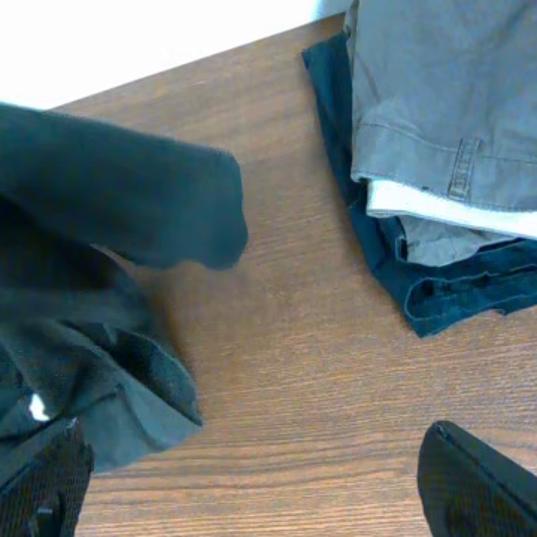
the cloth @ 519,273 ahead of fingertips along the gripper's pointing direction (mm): 223
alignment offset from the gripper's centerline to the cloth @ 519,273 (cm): right: 17.9, down: 6.7
